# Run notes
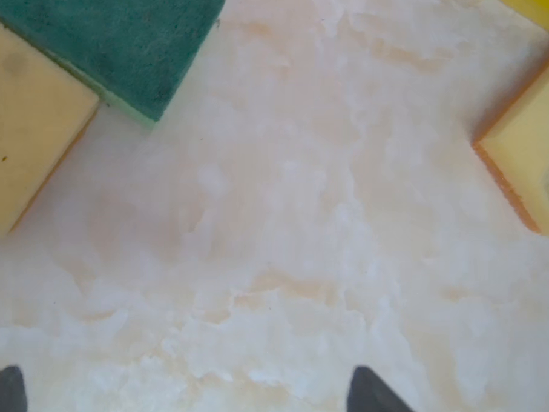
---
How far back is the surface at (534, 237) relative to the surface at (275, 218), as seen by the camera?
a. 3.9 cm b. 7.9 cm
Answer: b
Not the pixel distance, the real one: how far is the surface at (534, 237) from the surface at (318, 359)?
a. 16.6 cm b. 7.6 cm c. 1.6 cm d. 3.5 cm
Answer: a
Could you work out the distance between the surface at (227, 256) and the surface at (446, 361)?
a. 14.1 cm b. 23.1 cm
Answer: a
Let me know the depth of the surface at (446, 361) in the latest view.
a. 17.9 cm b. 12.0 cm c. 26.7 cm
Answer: c
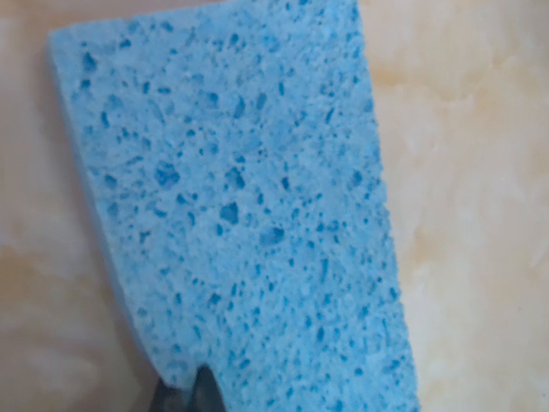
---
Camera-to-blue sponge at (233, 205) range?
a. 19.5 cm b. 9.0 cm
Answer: b
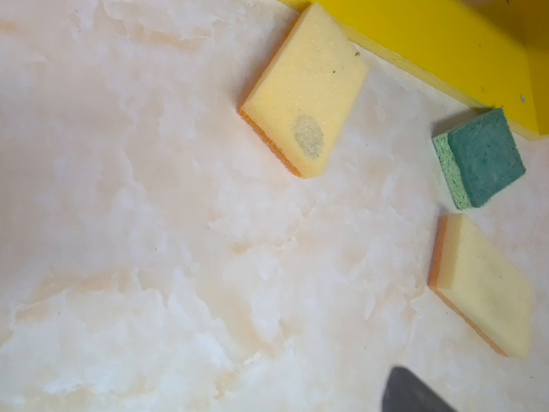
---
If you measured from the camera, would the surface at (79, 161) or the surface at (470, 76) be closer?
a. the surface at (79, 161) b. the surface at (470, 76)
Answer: a
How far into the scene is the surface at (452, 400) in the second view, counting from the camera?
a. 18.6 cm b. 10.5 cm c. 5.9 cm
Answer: a
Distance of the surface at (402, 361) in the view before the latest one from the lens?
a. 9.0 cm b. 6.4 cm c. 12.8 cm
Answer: c
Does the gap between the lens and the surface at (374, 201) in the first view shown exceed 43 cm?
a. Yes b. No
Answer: b
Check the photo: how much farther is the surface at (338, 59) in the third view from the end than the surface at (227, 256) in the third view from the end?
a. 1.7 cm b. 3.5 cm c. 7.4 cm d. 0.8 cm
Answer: b
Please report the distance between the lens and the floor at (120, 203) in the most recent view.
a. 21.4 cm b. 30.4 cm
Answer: a
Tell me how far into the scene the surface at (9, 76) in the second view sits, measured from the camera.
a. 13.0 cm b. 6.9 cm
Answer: b
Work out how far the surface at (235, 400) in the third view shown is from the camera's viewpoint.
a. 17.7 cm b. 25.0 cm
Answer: b
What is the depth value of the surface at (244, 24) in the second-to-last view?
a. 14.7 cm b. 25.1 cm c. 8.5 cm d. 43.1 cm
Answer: c
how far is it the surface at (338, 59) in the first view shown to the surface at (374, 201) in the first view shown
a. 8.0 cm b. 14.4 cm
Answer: a
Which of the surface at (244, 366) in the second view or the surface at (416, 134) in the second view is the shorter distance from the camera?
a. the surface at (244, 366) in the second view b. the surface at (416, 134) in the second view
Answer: a
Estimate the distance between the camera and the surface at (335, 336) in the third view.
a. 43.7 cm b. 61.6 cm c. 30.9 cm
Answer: c
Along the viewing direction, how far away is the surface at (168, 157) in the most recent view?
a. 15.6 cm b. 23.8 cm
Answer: b
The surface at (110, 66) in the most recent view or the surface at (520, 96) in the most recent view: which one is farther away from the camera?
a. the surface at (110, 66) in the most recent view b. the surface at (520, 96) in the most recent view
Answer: b
